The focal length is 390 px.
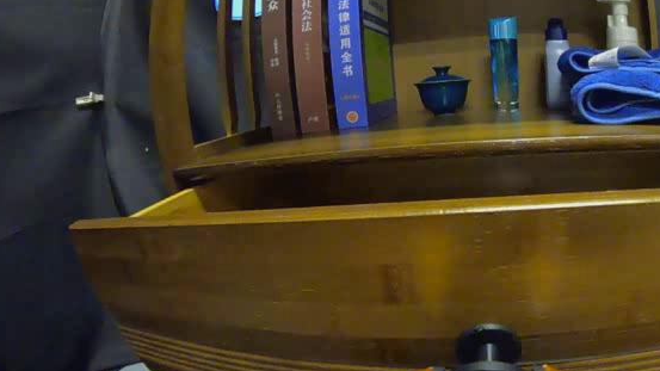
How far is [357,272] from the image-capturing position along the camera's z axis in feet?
0.484

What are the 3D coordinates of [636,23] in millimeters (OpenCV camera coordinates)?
(417, -301, 402)

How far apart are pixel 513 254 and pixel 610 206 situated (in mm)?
40

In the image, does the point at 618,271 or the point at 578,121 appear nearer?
the point at 618,271

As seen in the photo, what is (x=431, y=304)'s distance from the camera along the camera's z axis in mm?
138

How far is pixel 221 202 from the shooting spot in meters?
0.345

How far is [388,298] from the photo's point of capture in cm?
14.5

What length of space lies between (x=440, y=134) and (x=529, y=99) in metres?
0.310

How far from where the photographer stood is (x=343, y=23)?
0.421m

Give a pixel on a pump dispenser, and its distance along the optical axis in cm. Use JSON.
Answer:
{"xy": [617, 20], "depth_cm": 35.6}

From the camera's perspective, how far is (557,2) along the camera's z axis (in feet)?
1.465

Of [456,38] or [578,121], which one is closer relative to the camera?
[578,121]

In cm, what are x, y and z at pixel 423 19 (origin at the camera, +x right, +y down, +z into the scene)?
(11.7, -28.9, 53.5)

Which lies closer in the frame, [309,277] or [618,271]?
[618,271]

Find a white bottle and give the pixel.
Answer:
[550, 66]

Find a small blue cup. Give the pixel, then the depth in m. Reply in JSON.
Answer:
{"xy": [442, 90], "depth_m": 0.453}

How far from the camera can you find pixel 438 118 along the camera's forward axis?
1.399ft

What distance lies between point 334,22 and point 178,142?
231 mm

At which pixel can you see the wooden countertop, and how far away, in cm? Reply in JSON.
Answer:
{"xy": [483, 137], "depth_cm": 24.5}

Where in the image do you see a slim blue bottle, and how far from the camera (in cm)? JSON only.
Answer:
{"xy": [504, 63], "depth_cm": 42.9}

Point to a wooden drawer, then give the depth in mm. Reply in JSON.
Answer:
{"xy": [495, 269], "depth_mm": 126}

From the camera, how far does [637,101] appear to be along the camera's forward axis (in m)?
0.228

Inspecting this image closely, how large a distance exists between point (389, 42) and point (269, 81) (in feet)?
0.666
